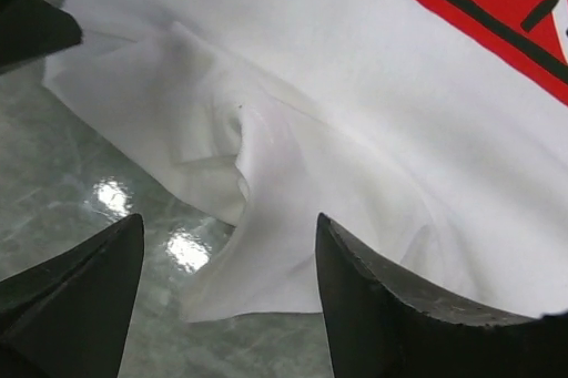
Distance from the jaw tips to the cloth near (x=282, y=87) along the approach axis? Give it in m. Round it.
Roughly 0.10 meters.
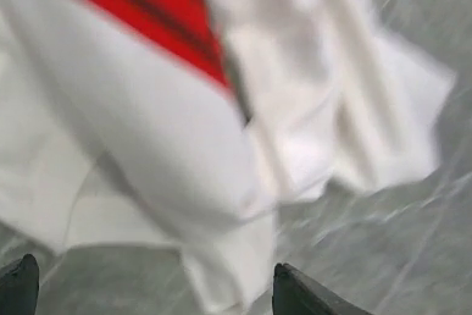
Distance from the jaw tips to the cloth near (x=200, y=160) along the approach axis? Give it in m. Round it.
Roughly 0.09 meters.
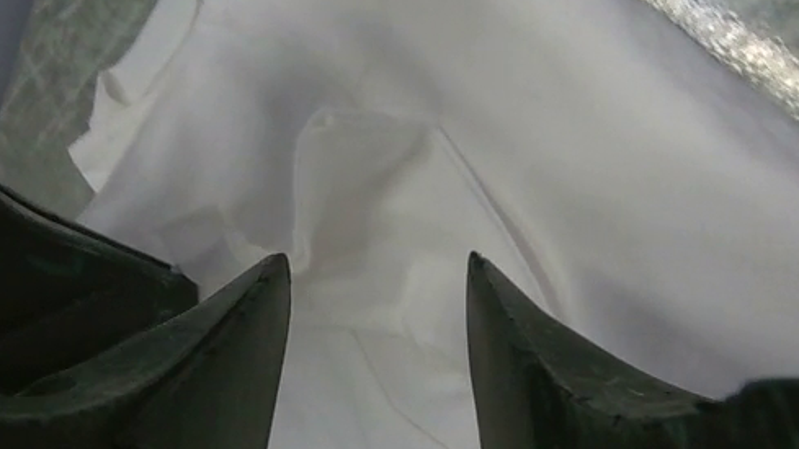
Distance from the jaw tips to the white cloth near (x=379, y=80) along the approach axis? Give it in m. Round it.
Roughly 0.11 meters.
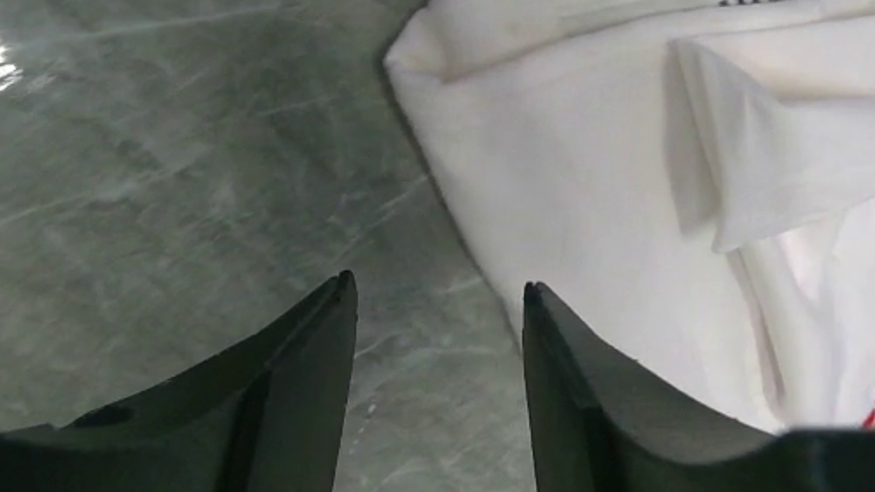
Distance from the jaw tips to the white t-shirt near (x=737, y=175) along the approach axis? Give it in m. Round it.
Roughly 0.05 meters.
